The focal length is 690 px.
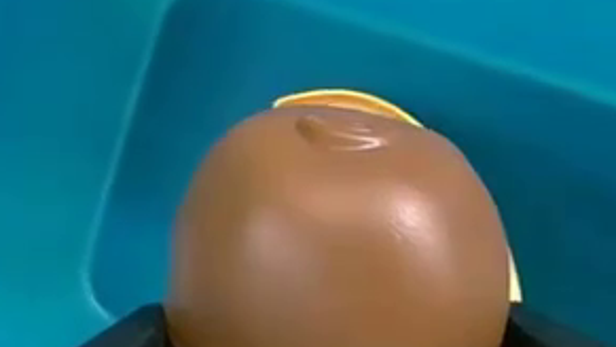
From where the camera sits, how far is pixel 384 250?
8.5 centimetres

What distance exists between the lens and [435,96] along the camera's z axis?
0.192 meters

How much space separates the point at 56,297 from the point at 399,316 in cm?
14.1

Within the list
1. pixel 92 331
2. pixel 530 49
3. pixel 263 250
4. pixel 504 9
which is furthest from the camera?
pixel 92 331

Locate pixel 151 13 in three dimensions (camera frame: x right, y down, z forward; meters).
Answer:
(-0.045, -0.046, 0.199)

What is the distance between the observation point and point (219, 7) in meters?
0.201

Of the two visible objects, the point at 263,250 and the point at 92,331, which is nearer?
the point at 263,250

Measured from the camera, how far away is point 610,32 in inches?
5.46

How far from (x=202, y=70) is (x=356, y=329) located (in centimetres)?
13.5

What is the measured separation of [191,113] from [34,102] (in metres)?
0.049

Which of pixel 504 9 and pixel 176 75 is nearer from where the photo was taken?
pixel 504 9

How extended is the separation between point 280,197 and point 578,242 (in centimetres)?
12.3

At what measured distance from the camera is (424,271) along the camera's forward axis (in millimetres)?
85

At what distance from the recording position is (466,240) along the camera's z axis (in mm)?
89

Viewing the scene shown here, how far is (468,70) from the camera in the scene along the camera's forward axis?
0.189 meters

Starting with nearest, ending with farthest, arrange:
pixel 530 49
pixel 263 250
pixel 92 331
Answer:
pixel 263 250
pixel 530 49
pixel 92 331

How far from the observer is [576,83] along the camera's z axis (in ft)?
0.589

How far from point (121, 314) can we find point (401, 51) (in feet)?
0.376

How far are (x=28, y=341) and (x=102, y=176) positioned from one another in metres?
0.054

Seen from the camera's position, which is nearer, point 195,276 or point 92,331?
point 195,276

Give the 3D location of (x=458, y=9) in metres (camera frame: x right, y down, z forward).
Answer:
(0.034, -0.037, 0.160)

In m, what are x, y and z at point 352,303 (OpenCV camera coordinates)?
(0.005, 0.016, 0.084)

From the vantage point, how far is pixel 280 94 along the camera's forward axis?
200mm
